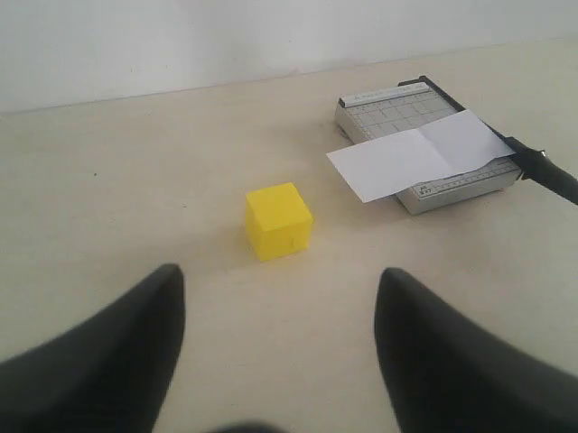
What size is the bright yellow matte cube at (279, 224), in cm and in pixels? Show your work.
Physical size ≈ 8.2 cm
Edges: (269, 187), (287, 254)
Size in the image = √((287 − 269)² + (254 − 187)²) = 69 px
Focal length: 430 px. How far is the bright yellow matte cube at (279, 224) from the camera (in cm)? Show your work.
Distance from the camera = focal length × physical size ÷ size in the image = 430 × 8.2 ÷ 69 = 51.1 cm
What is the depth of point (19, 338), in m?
0.432
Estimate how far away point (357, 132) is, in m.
0.656
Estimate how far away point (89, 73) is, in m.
0.658
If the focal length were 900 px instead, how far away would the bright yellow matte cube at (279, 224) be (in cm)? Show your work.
Distance from the camera = focal length × physical size ÷ size in the image = 900 × 8.2 ÷ 69 = 107.0 cm
